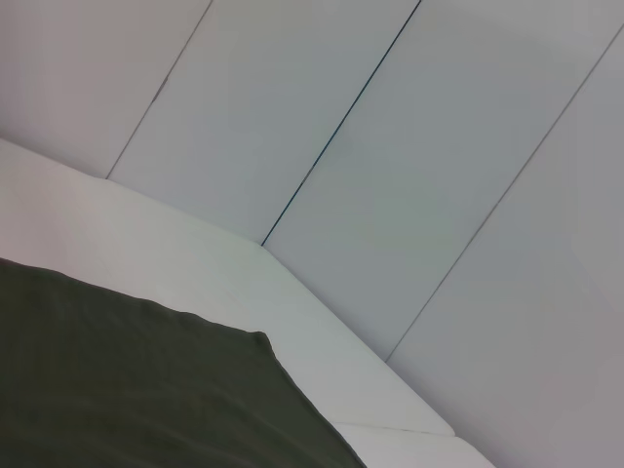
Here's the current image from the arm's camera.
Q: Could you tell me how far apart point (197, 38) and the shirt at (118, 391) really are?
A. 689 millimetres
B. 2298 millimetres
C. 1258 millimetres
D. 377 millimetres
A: A
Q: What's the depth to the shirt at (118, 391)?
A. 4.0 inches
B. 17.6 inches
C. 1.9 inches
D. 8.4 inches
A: B
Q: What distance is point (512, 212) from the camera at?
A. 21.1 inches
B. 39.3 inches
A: B
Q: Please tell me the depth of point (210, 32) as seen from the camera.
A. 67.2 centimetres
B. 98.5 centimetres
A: B
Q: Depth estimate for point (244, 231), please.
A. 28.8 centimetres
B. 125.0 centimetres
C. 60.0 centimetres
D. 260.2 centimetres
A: B
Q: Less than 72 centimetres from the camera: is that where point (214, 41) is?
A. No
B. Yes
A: A
